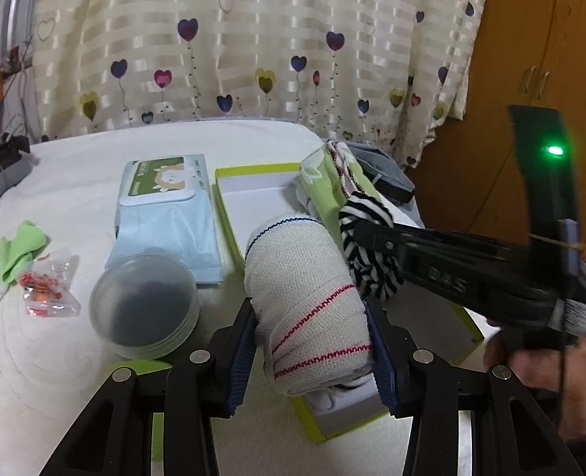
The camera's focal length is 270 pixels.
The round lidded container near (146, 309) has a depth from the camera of 134 millimetres.
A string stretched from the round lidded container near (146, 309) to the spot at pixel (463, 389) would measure 151 millimetres.
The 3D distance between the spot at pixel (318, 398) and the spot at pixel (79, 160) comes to 471 millimetres.
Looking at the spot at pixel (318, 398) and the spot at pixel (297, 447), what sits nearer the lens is the spot at pixel (297, 447).
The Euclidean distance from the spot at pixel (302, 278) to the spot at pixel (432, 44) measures 959 millimetres.
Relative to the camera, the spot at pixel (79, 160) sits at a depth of 335 millimetres.
